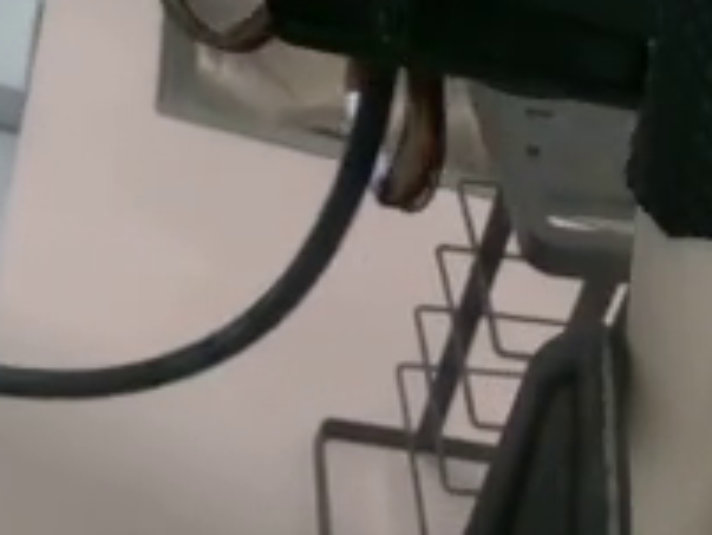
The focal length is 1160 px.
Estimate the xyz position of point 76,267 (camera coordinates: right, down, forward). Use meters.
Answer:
(-0.140, 0.002, 0.653)

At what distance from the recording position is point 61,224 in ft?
2.230

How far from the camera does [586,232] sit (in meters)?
0.387

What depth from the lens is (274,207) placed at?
0.760 metres

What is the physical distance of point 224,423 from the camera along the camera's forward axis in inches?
23.07

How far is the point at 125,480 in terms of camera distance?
0.538m

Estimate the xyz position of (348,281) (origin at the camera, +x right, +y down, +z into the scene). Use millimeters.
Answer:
(-1, 9, 716)

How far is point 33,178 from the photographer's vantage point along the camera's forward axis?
2.309ft

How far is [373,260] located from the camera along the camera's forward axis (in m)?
0.745

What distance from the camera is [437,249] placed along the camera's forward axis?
780 mm

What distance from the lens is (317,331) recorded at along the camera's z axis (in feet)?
2.193

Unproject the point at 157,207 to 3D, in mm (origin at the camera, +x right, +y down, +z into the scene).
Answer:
(-109, -33, 720)
